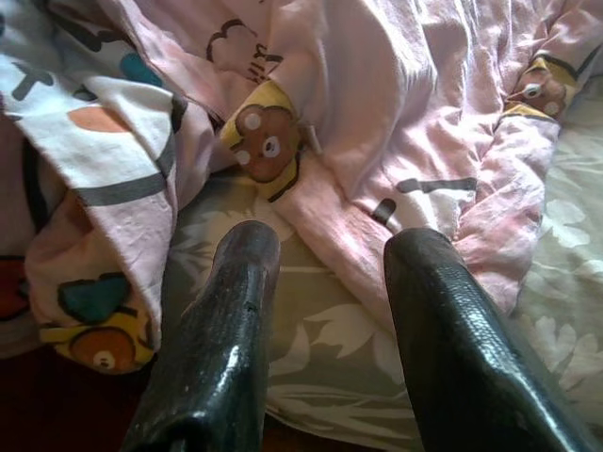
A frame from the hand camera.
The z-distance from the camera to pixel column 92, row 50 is 22.5 centimeters.
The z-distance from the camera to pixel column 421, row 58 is 24.6 centimeters.
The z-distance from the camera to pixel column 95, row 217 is 18.2 centimeters.
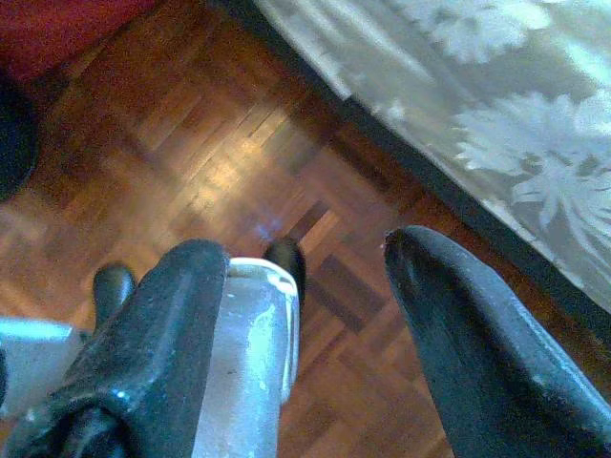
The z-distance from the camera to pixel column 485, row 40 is 26.6 centimeters.
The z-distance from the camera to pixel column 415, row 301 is 8.8 centimeters.
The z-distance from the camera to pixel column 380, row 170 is 63.7 centimeters.
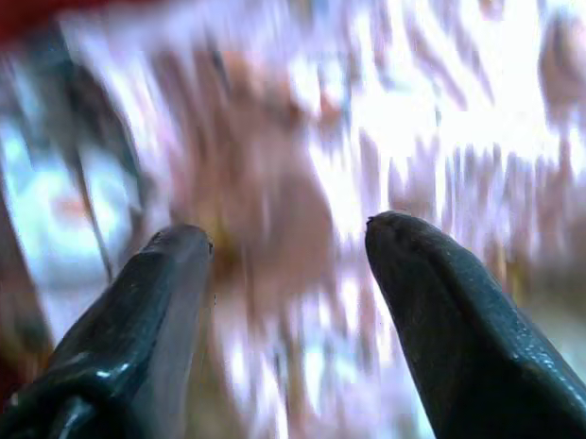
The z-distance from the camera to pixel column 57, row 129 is 25.4 centimeters.
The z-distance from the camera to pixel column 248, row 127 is 26.7 centimeters.
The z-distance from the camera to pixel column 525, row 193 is 29.3 centimeters.
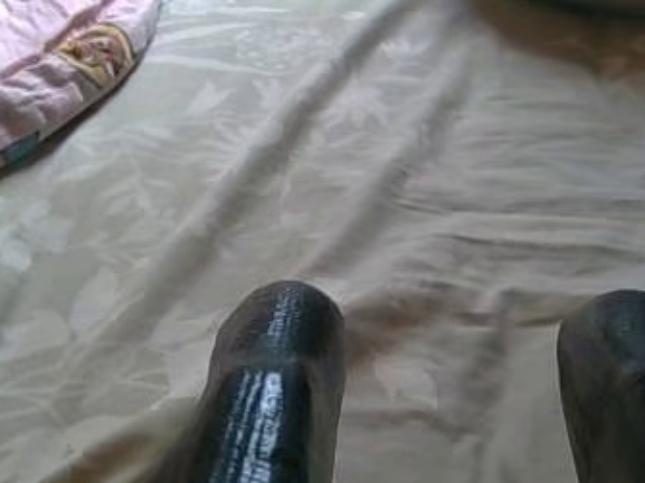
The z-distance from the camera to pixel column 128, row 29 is 62.4 centimeters.
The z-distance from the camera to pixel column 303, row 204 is 48.4 centimeters.
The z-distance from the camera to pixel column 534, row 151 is 53.9 centimeters.
